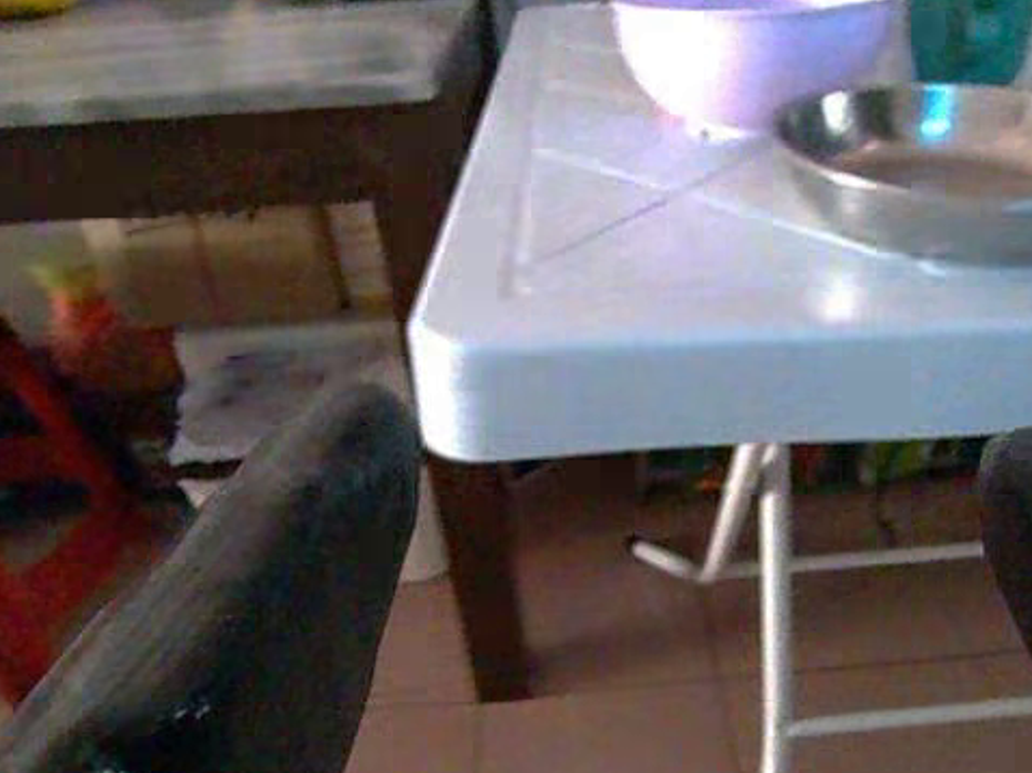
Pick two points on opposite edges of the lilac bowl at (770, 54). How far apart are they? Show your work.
Real size ≈ 12.5 cm
Endpoints: (624, 59), (881, 51)
Size in the image = √((881 − 624)² + (59 − 51)²) = 257 px
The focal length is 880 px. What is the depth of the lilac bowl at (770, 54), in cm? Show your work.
Distance = focal length × real size / size in the image = 880 × 12.5 / 257 = 42.8 cm
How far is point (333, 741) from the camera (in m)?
0.077
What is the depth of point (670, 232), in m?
0.323
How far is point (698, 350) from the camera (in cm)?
25.2
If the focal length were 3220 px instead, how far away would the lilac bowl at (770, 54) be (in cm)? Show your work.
Distance = focal length × real size / size in the image = 3220 × 12.5 / 257 = 156.6 cm
